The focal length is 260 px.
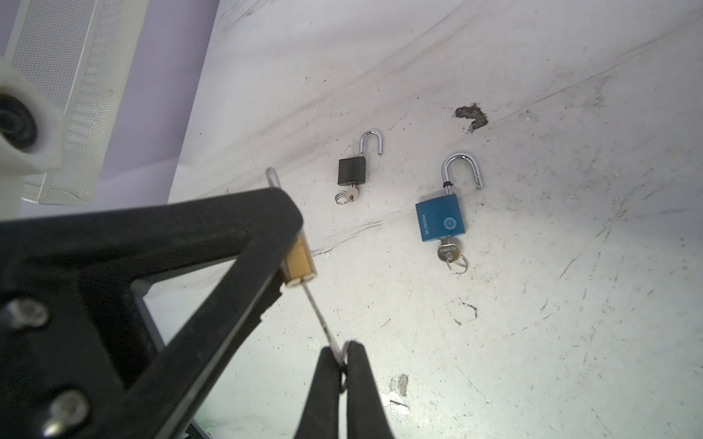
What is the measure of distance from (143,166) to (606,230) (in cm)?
67.9

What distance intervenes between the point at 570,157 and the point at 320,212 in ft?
0.793

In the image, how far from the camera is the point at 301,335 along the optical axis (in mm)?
315

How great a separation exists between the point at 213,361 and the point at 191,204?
40 millimetres

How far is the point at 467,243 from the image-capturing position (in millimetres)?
243

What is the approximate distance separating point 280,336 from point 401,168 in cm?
23.9

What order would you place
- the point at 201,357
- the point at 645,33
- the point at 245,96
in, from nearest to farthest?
the point at 201,357, the point at 645,33, the point at 245,96

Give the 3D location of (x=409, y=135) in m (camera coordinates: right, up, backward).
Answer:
(0.062, 0.085, -0.283)

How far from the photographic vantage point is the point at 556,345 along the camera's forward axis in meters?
0.207

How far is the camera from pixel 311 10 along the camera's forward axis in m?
0.382

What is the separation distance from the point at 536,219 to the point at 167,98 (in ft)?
2.091

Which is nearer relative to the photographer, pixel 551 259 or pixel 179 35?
pixel 551 259

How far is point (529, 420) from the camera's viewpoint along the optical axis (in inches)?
8.23

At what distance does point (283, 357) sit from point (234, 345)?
0.270 metres

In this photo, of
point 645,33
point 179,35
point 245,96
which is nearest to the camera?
point 645,33

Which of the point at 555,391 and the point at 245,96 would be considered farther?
the point at 245,96

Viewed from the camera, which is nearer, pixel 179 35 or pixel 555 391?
pixel 555 391

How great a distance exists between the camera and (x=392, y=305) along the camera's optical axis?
10.57 inches

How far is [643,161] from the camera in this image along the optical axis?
0.196 m

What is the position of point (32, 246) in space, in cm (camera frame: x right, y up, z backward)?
(-7.2, -0.6, -5.6)

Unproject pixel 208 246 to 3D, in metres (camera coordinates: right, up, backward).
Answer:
(-0.045, -0.008, -0.081)

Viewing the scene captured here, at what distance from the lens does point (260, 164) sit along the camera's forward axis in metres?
0.391

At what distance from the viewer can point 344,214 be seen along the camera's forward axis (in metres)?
0.309
